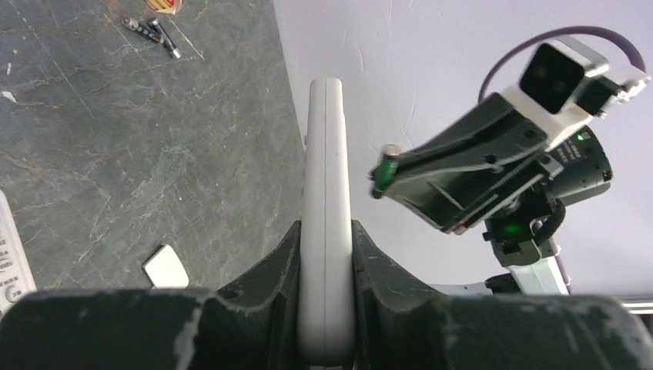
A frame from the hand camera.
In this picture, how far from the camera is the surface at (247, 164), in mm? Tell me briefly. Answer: Depth: 496 mm.
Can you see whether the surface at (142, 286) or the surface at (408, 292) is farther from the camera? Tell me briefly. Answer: That's the surface at (142, 286).
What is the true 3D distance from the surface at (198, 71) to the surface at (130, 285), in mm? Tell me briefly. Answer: Roughly 256 mm.
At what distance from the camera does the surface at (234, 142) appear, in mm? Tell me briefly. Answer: Approximately 466 mm.
